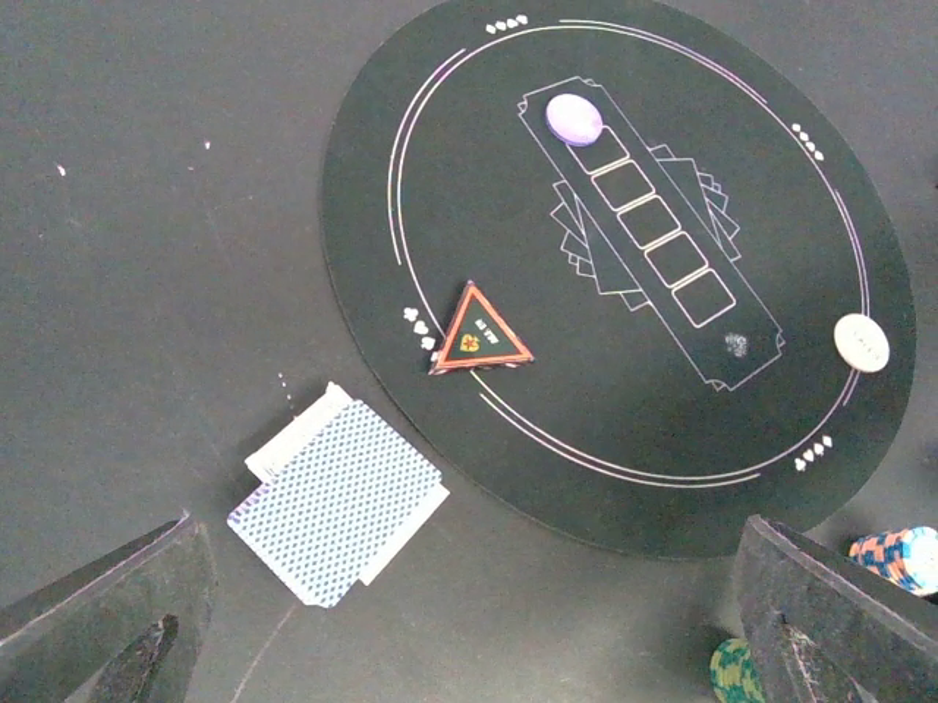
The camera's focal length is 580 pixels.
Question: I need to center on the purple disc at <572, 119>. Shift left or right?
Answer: right

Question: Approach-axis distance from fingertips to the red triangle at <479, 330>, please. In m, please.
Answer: around 0.264m

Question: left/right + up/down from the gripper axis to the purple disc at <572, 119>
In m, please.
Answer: 0.073m to the right / 0.044m up

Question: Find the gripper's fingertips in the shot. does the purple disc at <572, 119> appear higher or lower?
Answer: higher

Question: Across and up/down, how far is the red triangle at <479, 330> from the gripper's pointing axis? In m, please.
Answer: 0.001m to the right / 0.072m down

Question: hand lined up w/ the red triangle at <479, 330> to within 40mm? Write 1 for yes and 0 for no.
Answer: 0

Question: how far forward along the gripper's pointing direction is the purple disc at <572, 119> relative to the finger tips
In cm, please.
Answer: around 41.3cm

